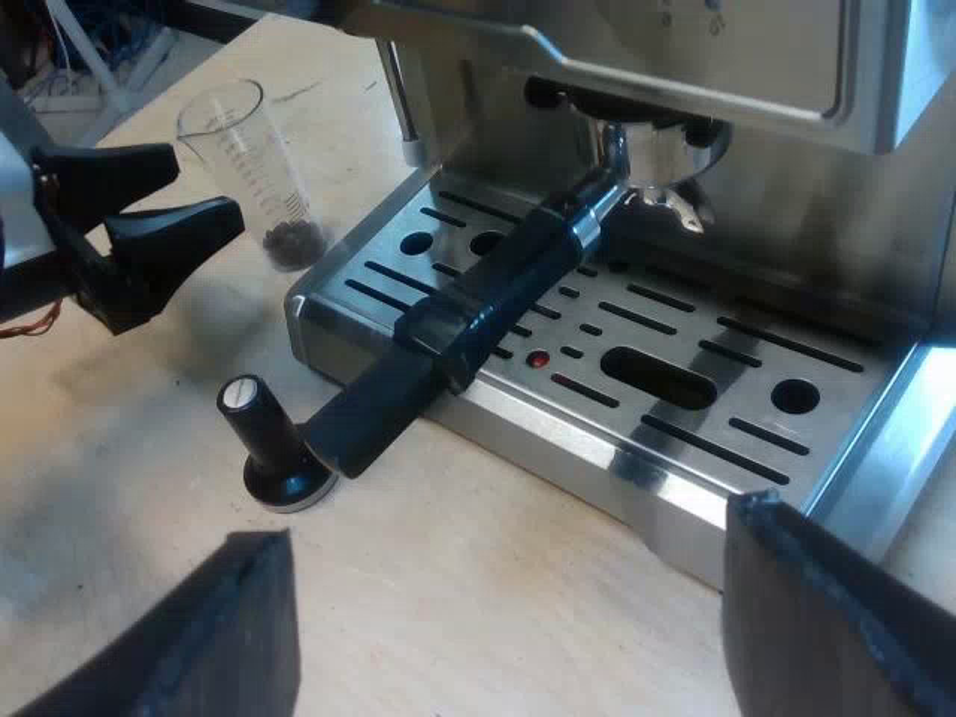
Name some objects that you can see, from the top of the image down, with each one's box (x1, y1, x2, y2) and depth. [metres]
1. stainless steel espresso machine: [287, 0, 956, 586]; 0.458 m
2. clear measuring cup: [176, 79, 327, 272]; 0.515 m
3. black portafilter: [217, 375, 338, 512]; 0.471 m

